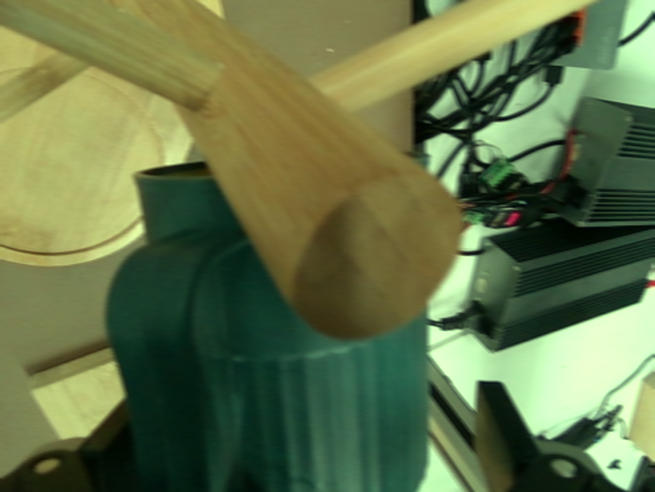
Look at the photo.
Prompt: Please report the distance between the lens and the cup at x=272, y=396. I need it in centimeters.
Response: 8.9

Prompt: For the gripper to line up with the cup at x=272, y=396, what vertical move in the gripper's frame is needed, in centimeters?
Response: 3.7 up

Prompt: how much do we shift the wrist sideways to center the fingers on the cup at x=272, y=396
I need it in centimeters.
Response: 0.4 left

